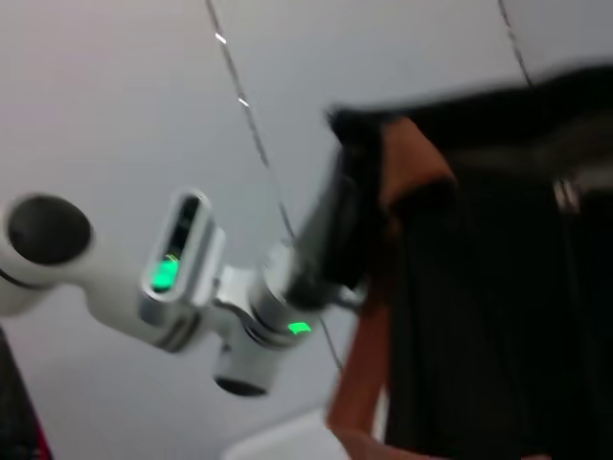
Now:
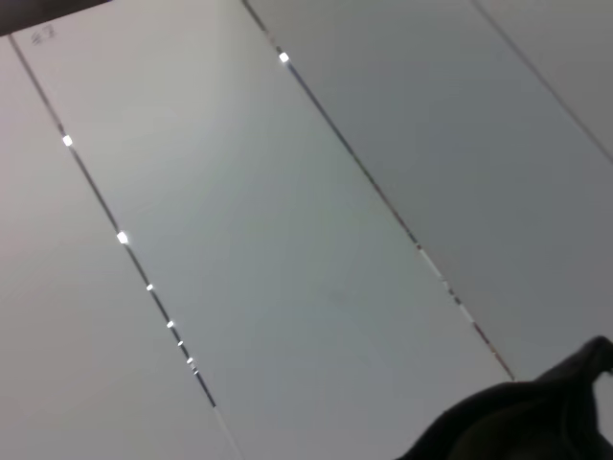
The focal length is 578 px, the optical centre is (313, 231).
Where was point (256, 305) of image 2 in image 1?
[312, 52]
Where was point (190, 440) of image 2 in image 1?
[229, 172]
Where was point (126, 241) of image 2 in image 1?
out of view
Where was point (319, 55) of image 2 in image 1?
out of view
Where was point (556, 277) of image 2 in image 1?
out of view
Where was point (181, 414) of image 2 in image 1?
[223, 147]
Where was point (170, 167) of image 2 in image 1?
out of view
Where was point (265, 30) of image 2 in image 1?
out of view
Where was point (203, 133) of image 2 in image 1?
out of view
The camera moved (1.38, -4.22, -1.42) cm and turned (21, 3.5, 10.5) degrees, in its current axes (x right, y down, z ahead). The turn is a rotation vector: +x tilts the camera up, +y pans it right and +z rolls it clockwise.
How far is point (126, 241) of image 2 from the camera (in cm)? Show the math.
Match in image 1: out of view, so can't triangulate
Estimated depth ≈ 83.1 cm
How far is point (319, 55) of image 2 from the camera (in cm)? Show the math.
Match in image 1: out of view, so can't triangulate
Estimated depth ≈ 95.8 cm
